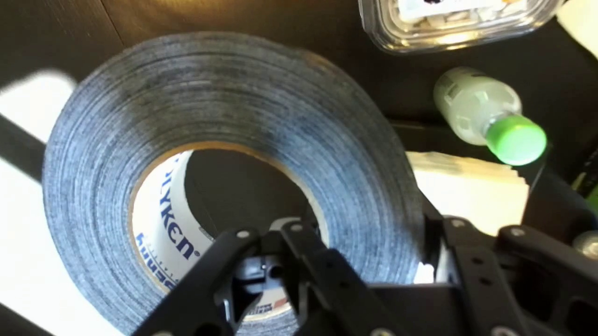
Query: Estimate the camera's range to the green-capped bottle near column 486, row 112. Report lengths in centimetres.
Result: approximately 23.2 cm
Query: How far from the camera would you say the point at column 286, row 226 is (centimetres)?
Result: approximately 12.8 cm
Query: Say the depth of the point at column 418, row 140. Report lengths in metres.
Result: approximately 0.335 m
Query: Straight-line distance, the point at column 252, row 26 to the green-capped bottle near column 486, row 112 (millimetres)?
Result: approximately 241 mm
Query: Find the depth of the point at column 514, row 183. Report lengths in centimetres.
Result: approximately 29.3 cm
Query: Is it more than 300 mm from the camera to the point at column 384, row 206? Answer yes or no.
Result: no
